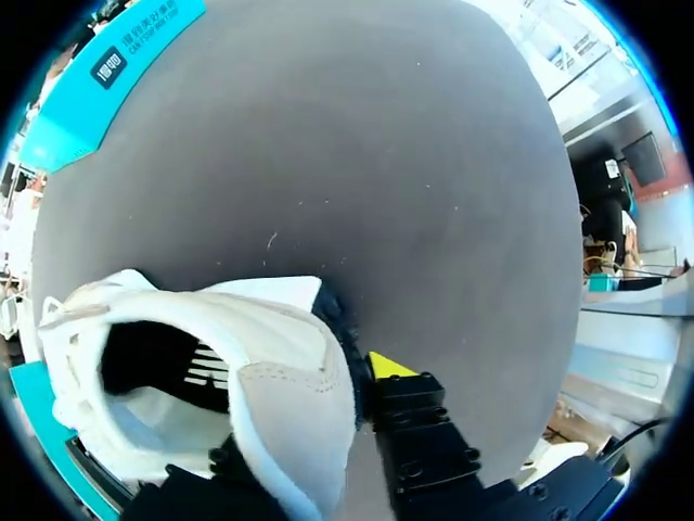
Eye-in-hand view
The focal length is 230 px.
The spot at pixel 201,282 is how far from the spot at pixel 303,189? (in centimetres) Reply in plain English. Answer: From the spot at pixel 303,189 to the spot at pixel 201,282 it is 9.8cm.
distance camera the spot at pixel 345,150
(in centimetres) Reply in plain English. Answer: The spot at pixel 345,150 has a depth from the camera of 15.3cm.
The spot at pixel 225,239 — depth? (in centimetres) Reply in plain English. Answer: The camera sees the spot at pixel 225,239 at a depth of 14.2cm.
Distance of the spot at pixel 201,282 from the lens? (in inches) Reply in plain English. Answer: The spot at pixel 201,282 is at a depth of 5.5in.
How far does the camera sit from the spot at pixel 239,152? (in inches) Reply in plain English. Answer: The estimated depth of the spot at pixel 239,152 from the camera is 5.8in.
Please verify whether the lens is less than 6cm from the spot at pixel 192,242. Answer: no
